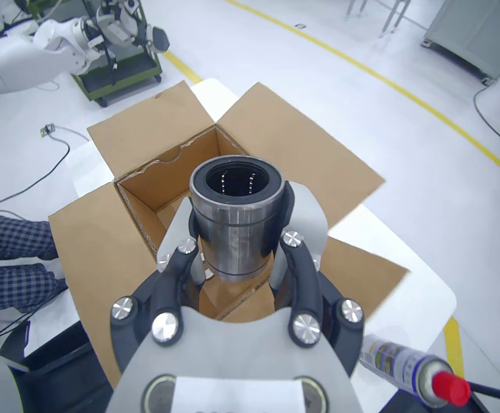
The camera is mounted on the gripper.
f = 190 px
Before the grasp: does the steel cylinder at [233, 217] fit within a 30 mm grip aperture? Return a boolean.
false
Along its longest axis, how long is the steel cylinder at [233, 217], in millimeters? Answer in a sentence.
The estimated length of the steel cylinder at [233, 217] is 79 mm.
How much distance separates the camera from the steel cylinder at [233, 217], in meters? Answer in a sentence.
The camera is separated from the steel cylinder at [233, 217] by 0.089 m.
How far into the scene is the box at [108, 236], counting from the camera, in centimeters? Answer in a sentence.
The box at [108, 236] appears at a camera distance of 29.4 cm.
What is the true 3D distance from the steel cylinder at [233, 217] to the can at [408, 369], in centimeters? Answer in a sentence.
The steel cylinder at [233, 217] and the can at [408, 369] are 36.1 cm apart.
